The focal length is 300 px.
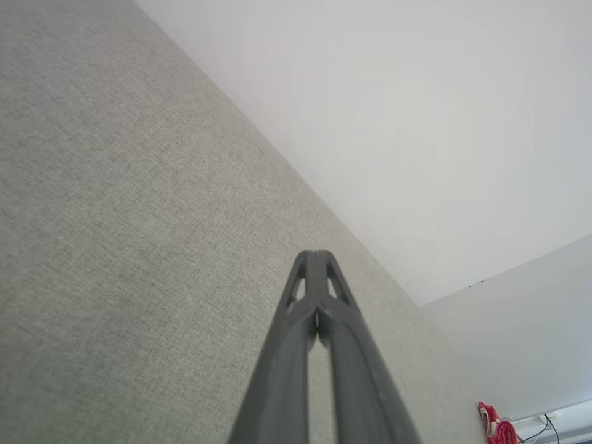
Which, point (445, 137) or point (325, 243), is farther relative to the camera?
point (445, 137)

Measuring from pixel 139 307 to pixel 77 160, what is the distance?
96 millimetres

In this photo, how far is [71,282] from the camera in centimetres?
15.4

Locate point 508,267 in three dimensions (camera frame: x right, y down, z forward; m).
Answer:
(0.545, 0.117, 0.745)

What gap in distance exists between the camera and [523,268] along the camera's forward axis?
2.434 ft

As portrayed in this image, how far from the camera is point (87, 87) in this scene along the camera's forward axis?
0.223 metres

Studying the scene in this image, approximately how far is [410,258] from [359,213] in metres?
0.193

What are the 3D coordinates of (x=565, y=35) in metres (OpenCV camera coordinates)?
(0.421, -0.292, 0.424)

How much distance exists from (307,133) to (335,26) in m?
0.190

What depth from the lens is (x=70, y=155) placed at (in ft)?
0.609

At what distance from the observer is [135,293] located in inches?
6.82

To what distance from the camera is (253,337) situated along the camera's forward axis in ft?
0.708

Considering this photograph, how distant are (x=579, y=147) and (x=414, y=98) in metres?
0.344

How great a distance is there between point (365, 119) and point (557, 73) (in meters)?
0.325

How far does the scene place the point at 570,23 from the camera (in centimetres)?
41.3

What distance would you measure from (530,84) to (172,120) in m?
0.565

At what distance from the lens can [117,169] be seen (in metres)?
0.205

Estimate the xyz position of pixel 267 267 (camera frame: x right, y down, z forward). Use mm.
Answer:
(-24, 39, 262)

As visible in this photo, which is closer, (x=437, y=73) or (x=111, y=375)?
(x=111, y=375)

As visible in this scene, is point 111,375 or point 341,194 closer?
point 111,375

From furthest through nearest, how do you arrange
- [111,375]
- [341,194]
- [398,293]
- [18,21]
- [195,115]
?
[341,194] → [398,293] → [195,115] → [18,21] → [111,375]

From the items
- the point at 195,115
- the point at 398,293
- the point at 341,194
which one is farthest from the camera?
the point at 341,194

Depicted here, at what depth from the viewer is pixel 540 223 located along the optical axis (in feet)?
2.152
